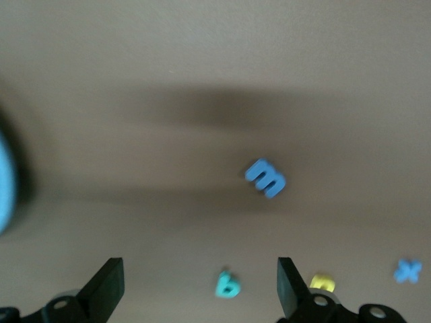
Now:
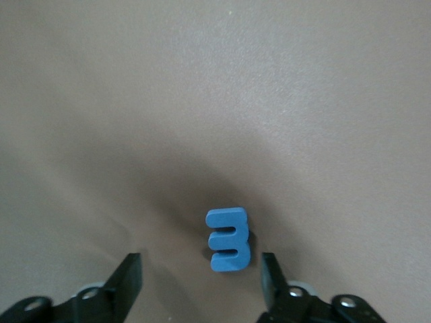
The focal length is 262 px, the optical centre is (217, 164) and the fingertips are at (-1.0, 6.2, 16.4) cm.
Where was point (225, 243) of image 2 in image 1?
[266, 181]
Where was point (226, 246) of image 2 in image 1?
[267, 182]
